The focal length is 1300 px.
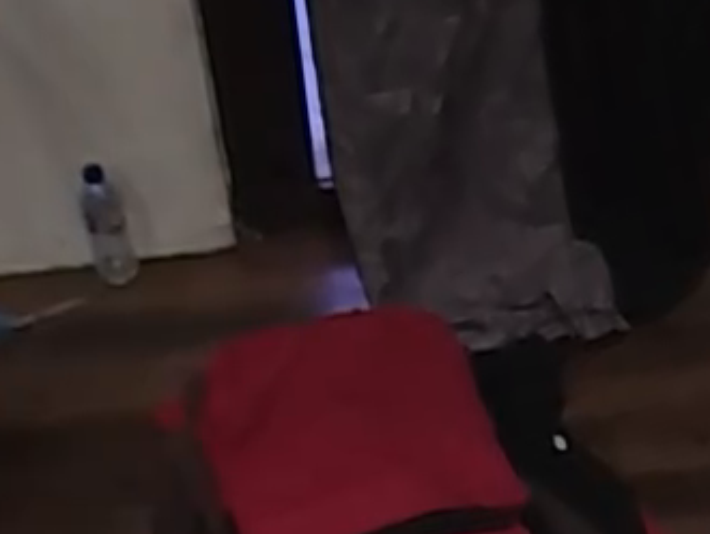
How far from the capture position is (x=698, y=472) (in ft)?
6.13

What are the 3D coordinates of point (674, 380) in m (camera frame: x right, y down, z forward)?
(0.493, 0.175, 1.980)

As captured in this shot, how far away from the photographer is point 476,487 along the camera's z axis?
3.520 ft

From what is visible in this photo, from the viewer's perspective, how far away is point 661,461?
1.88 metres

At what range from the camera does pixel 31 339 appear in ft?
7.38

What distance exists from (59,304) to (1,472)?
40.8 centimetres

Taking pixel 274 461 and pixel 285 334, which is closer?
pixel 274 461

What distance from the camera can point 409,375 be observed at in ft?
3.79

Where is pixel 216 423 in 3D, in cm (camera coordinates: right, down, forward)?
(-11.3, 12.8, 108.5)

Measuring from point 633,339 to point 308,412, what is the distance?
3.432 feet

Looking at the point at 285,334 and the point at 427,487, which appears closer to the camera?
the point at 427,487

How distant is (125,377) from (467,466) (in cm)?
95.9

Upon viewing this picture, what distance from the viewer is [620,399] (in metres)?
1.95

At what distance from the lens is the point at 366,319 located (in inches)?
46.46

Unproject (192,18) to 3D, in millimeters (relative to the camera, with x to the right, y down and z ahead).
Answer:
(-250, -384, 2041)

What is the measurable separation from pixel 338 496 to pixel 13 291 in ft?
4.23

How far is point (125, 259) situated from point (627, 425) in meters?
0.86

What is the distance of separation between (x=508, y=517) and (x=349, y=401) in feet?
0.60

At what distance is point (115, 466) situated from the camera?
1.79 meters

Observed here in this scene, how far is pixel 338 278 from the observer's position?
215.4 centimetres

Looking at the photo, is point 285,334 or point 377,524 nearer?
point 377,524
